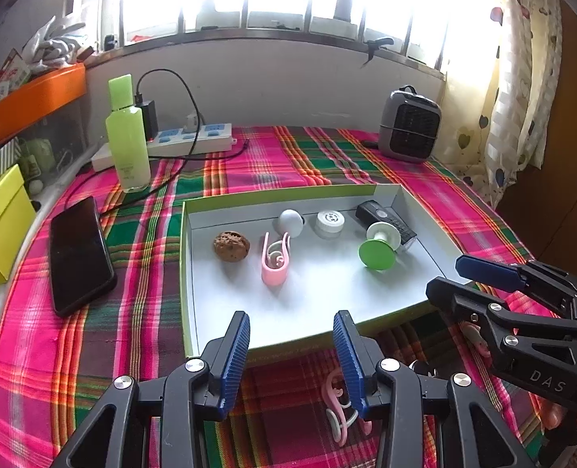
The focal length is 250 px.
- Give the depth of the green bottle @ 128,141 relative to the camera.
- 9.4in
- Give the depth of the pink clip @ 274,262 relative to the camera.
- 7.9in
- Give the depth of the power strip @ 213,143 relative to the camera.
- 14.3in
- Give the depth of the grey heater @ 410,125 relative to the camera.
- 14.9in
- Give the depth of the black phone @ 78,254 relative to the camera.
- 7.2in
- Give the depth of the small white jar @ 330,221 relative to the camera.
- 9.1in
